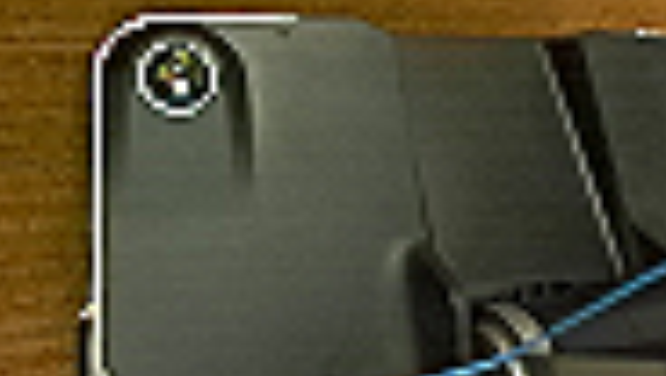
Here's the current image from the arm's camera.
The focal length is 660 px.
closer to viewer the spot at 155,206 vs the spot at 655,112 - The spot at 155,206.
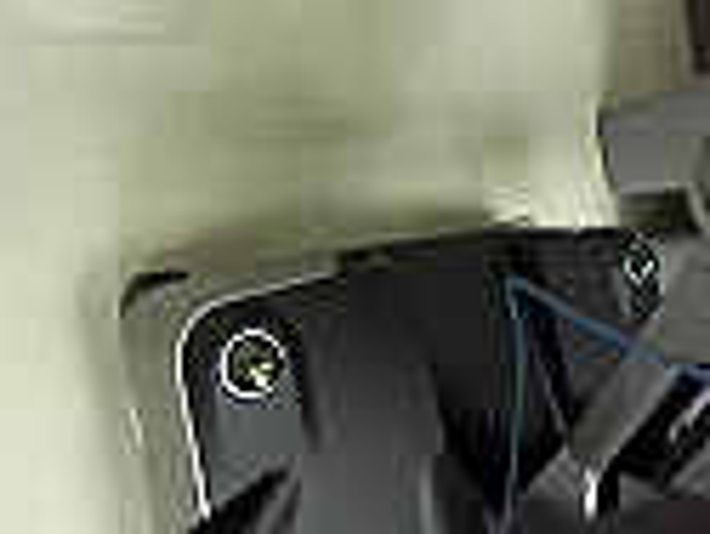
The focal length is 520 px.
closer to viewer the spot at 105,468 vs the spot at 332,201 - The spot at 105,468.
